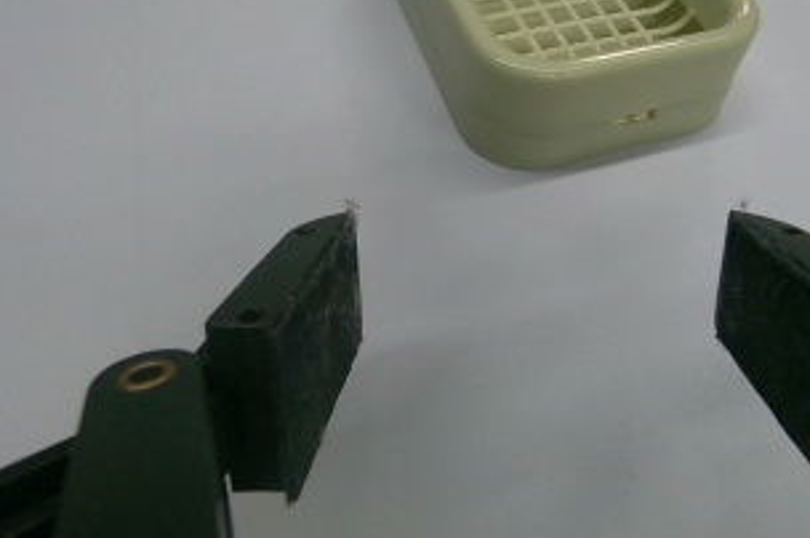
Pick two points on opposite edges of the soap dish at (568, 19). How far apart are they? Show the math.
Actual size ≈ 9.9 cm
Edges: (414, 34), (755, 34)
Apparent size = 755 - 414 = 341 px
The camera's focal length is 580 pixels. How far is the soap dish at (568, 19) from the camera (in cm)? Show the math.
Depth = focal length × actual size / apparent size = 580 × 9.9 / 341 = 16.8 cm
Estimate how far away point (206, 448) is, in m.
0.054
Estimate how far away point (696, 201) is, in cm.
16.0
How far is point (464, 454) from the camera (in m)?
0.119
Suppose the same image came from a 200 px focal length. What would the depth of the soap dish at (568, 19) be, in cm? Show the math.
Depth = focal length × actual size / apparent size = 200 × 9.9 / 341 = 5.8 cm
